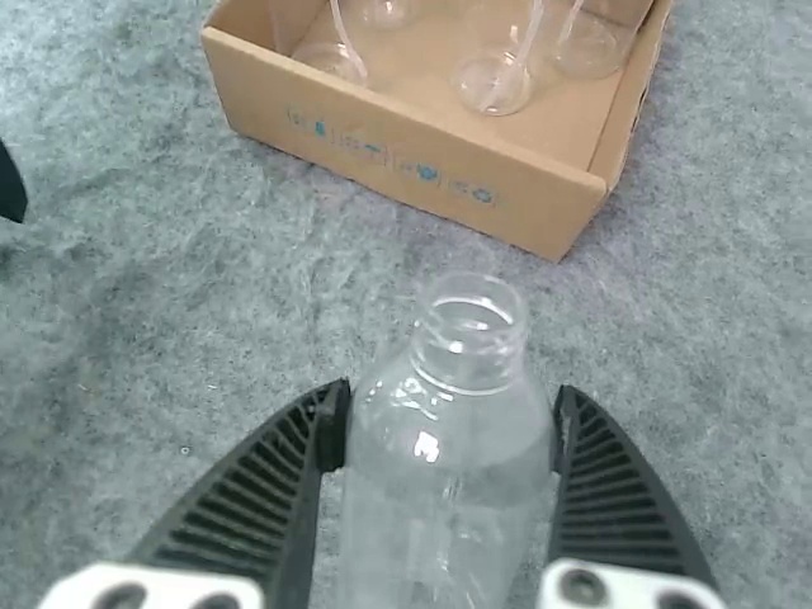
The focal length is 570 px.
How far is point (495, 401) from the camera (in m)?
0.131
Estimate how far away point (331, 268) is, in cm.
23.0
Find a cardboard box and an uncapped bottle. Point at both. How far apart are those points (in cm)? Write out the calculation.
Cardboard box: pixel (419, 166), depth ≈ 21.8 cm
Uncapped bottle: pixel (445, 481), depth ≈ 12.7 cm
Offset in the image plane ≈ 9.2 cm
Depth offset = 21.8 − 12.7 = 9.1 cm
Total distance = √(offset in the image plane² + depth offset²) = √(9.2² + 9.1²) = 12.9 cm
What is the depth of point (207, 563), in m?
0.079
